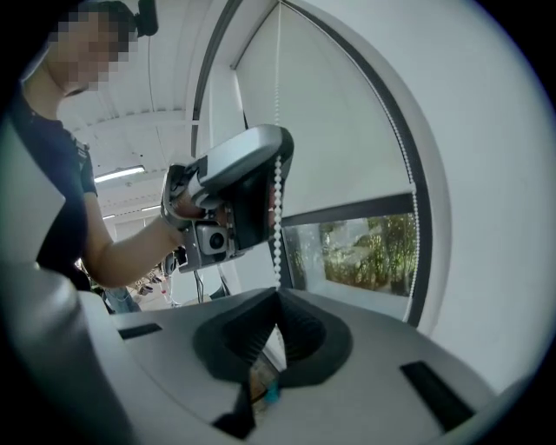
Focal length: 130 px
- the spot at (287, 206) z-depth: 67.3 cm
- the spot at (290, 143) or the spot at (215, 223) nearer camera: the spot at (290, 143)
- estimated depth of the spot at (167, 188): 11.1 cm
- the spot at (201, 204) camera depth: 12.9 cm
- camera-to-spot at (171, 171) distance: 11.2 cm
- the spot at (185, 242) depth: 13.5 cm
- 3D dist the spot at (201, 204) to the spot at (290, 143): 10.8 cm
